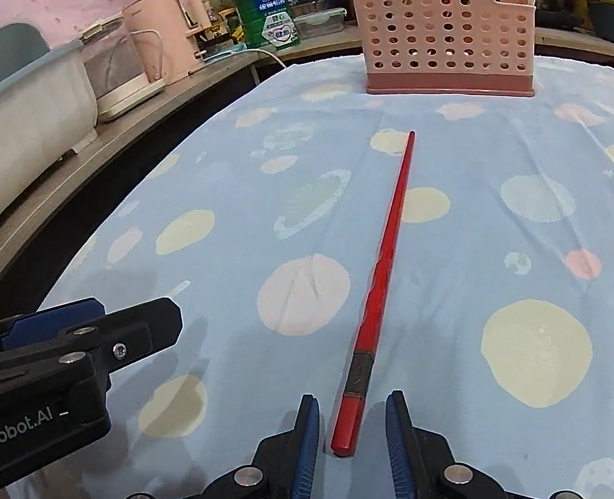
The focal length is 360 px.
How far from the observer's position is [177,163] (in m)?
0.365

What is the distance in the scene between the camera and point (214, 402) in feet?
0.448

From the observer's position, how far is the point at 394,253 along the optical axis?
172 mm

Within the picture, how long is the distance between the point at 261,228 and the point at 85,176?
0.306 m

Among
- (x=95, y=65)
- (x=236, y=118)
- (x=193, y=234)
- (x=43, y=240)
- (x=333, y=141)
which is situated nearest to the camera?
(x=193, y=234)

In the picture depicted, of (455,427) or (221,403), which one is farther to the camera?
(221,403)

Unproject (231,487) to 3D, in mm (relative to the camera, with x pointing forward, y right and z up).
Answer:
(67, -18, -51)

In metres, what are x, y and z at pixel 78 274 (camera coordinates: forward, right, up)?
(0.263, -0.191, -0.011)

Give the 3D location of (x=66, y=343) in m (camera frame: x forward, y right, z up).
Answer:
(0.076, -0.062, -0.020)

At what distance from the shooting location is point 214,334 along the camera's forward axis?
0.166 m

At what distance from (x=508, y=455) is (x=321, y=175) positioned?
20.5 cm

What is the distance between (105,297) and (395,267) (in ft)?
0.614

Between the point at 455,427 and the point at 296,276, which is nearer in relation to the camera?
the point at 455,427

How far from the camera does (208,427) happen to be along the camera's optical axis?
0.420ft

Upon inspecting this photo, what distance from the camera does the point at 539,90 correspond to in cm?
31.1

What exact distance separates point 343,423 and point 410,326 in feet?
0.159

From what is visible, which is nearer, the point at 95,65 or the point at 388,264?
the point at 388,264

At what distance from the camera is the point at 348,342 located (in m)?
0.141

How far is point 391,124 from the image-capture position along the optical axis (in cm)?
28.8

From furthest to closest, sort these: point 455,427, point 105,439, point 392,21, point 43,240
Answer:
point 43,240 > point 392,21 > point 105,439 > point 455,427

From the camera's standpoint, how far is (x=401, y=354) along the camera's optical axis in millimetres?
130

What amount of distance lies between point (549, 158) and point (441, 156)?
7.6cm

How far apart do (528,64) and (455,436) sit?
370 mm
